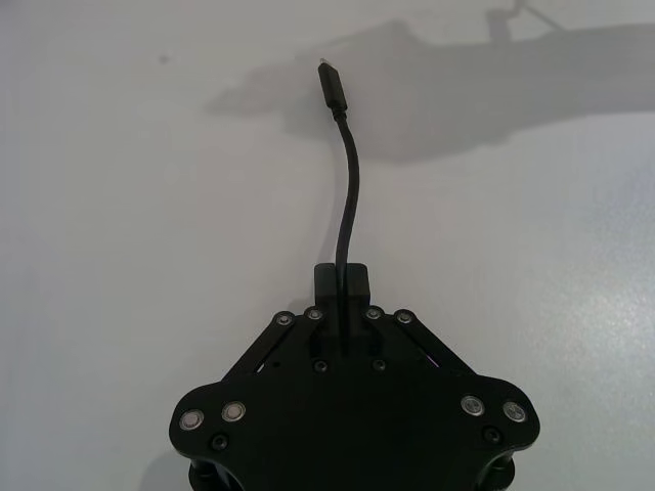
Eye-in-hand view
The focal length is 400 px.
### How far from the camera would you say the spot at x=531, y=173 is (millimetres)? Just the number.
209

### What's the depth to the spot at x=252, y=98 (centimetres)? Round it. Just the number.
26

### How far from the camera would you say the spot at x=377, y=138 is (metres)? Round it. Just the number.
0.23

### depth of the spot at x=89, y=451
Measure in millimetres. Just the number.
178

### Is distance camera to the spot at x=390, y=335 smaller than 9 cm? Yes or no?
No

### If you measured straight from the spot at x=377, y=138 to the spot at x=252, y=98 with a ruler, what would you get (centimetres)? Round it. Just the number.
9

